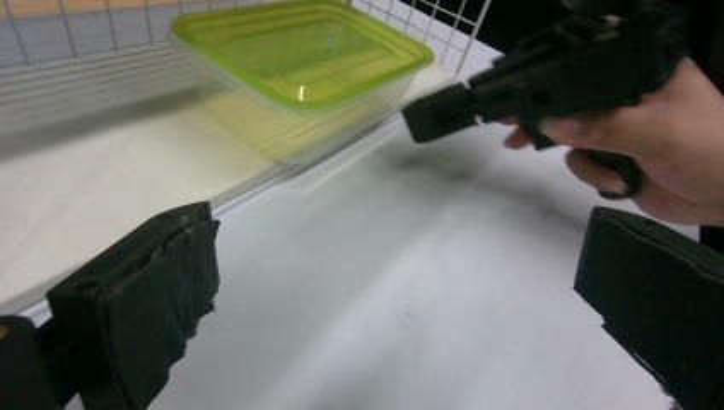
Where along the depth axis is the spot at (443, 327), counting from the camera in m? -> roughly 0.186 m
In three-dimensional space, how far apart are the spot at (111, 209) and the spot at (439, 132) in m? -> roughly 0.177 m
Which object, the spot at (618, 152) or the spot at (333, 356), has more distance to the camera? -> the spot at (618, 152)
Tell me how far into the scene the spot at (111, 209) sits, measured from the camera. [m] -> roughly 0.171 m
What is the depth separation between the spot at (467, 364) and the spot at (439, 132), the farther of the two in m? -> roughly 0.049 m
Between the spot at (618, 152) and the spot at (467, 364), what's the distance in m? -> roughly 0.143 m
How far is it from the spot at (393, 253) over to the spot at (443, 327) in m? -> roughly 0.048 m
How far is the spot at (393, 253) from me, looking through this camera in m? -> roughly 0.212 m
